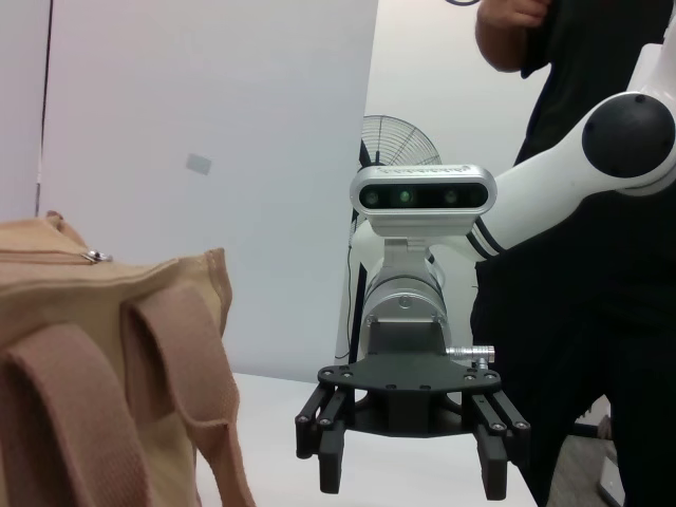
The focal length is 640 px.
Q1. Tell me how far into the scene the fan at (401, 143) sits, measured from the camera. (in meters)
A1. 2.968m, roughly.

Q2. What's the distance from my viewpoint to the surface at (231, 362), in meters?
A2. Maybe 0.879m.

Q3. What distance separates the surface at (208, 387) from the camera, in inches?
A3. Roughly 11.6in from the viewpoint.

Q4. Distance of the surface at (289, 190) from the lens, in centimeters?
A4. Roughly 83.6cm.

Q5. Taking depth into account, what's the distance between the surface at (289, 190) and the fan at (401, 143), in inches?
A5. It's about 87.0in.

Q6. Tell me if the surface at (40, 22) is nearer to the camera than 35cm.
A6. nope

